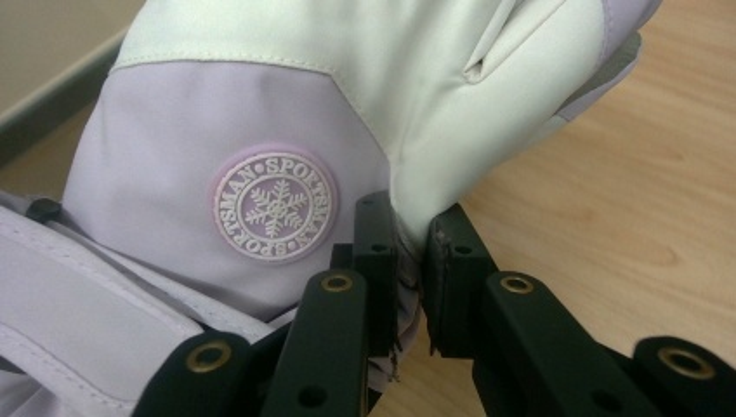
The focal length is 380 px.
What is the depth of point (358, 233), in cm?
8.4
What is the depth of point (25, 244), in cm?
8.4
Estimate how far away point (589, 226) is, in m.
0.199
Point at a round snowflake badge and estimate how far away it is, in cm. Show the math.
Location: (276, 214)
Edges: (214, 205), (335, 205)
Apparent size = 335 - 214 = 121 px
True size ≈ 2.8 cm
Distance = focal length · true size / apparent size = 380 · 2.8 / 121 = 8.8 cm
